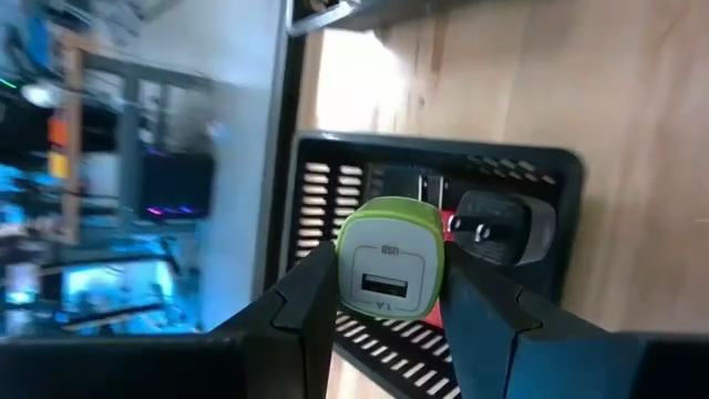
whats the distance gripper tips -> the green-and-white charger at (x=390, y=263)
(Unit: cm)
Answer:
1.7 centimetres
